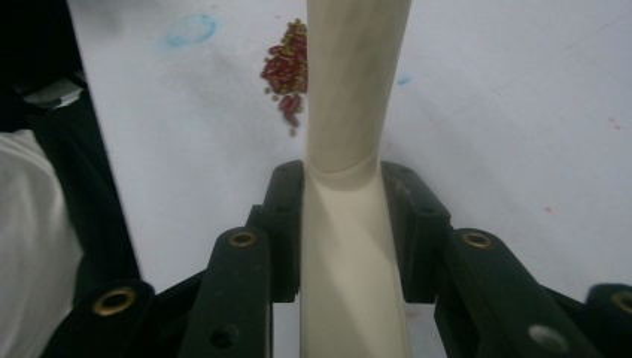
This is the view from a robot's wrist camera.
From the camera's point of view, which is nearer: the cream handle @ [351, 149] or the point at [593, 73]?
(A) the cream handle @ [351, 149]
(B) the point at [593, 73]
A
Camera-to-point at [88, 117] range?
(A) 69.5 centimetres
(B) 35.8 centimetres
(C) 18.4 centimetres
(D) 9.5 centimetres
B
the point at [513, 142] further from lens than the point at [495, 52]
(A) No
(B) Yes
A
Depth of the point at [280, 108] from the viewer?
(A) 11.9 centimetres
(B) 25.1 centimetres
B
